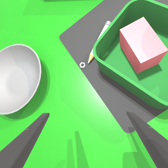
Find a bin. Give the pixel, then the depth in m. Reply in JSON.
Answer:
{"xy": [154, 75], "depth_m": 0.194}

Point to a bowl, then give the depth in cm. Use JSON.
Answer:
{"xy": [14, 78], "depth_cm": 27.6}

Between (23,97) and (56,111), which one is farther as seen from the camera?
(23,97)

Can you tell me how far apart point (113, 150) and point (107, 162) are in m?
0.021

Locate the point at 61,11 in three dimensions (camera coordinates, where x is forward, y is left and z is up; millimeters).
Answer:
(289, 51, 166)

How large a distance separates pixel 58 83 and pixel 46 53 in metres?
0.076

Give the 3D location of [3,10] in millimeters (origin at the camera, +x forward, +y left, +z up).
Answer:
(353, 226, 206)

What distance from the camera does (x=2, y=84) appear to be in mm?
277

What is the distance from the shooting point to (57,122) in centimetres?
22.7

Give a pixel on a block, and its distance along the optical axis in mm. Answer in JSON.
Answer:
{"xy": [141, 45], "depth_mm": 168}

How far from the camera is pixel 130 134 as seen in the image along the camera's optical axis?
0.188 meters

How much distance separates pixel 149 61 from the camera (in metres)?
0.169

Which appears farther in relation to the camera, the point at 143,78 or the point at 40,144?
the point at 40,144

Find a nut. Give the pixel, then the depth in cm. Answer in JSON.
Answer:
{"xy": [81, 64], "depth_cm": 23.7}

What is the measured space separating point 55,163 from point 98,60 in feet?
0.614

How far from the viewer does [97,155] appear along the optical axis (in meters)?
0.194

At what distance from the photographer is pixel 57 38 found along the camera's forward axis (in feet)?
0.899

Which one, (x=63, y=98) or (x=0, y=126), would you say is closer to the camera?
(x=63, y=98)

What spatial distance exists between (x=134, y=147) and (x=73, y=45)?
21.3cm

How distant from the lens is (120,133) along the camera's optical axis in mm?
192

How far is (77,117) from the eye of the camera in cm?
21.8
